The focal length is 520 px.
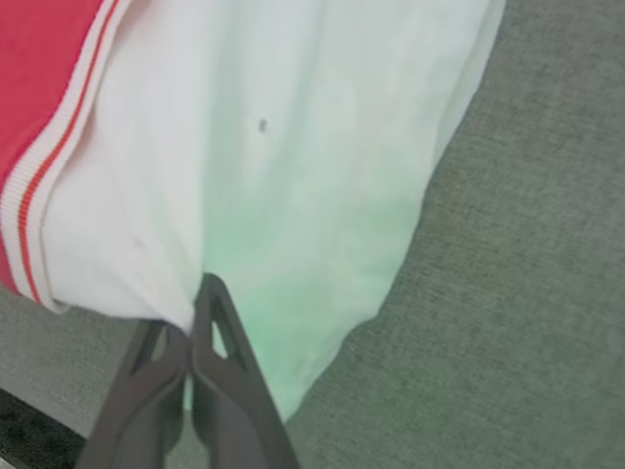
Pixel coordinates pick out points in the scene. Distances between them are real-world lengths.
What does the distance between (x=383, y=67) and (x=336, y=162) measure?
2.8 cm

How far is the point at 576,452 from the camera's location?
0.159m

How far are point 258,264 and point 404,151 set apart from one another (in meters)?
0.051

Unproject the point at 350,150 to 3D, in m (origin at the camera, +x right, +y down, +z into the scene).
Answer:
(0.009, -0.022, 0.140)

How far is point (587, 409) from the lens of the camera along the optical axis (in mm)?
157

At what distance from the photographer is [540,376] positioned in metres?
0.158

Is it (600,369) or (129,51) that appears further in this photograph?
(600,369)

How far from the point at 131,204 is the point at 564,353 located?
0.120 metres

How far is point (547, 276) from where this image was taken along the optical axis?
15.5cm

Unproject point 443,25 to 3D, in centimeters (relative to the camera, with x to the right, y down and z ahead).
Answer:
(3.3, -5.4, 14.4)

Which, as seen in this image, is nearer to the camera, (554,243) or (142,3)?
(142,3)

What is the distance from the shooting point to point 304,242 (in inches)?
5.30

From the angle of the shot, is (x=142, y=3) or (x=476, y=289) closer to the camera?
(x=142, y=3)

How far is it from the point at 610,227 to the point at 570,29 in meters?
0.052

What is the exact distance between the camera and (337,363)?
164 mm

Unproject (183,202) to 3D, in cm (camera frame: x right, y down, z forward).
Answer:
(-2.6, -0.6, 10.2)

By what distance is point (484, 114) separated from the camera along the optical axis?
0.152 m

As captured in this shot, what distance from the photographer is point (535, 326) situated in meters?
0.157

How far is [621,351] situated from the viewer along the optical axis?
15.5cm

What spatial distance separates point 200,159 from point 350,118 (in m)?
0.049

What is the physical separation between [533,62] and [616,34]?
0.020m
